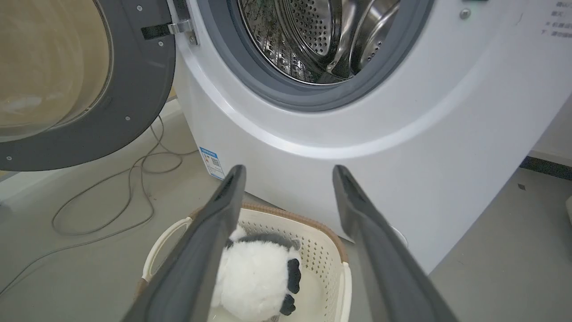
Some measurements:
> is the camera less than 87 cm away from point (111, 147)
Options: No | Yes
Yes
> Which is at less depth: the door at pixel (134, 89) or point (345, 282)?
Options: the door at pixel (134, 89) | point (345, 282)
point (345, 282)
> Between point (327, 59) and point (176, 13), which is further from where the shot was taken?
Options: point (176, 13) | point (327, 59)
point (327, 59)
> Give me the range from the camera to point (187, 188).
Options: 136 cm | 68 cm
68 cm
> Report the depth value at point (60, 307).
Options: 440 cm | 43 cm | 94 cm | 203 cm
43 cm
